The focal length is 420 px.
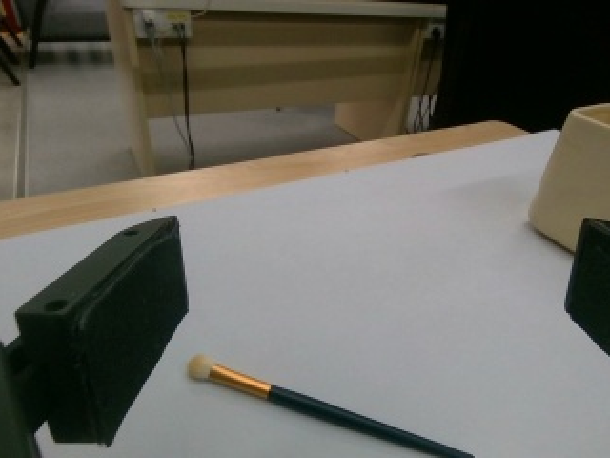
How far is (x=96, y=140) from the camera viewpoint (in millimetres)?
2141

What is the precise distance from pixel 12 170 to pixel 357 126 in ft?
5.391

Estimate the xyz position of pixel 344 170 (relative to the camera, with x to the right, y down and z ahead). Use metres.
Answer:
(0.048, -0.071, 0.501)

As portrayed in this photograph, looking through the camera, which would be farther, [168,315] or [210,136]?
[210,136]

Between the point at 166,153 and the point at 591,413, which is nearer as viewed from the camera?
the point at 591,413

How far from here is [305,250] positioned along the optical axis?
332mm

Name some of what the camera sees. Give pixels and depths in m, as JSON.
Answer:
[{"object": "brush", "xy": [311, 405], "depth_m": 0.215}]

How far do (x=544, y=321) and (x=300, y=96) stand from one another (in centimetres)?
158.5

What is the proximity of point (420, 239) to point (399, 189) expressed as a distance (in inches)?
3.53

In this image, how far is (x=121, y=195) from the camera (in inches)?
16.60

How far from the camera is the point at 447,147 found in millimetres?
583

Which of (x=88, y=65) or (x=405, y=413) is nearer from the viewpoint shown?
(x=405, y=413)

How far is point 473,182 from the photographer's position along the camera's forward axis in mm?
451

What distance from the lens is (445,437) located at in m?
0.206

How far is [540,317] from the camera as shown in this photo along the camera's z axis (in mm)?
281

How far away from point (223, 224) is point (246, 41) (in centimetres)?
134.1

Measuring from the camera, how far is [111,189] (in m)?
0.430

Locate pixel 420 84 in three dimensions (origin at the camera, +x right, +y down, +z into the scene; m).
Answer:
(0.542, -0.675, 1.904)
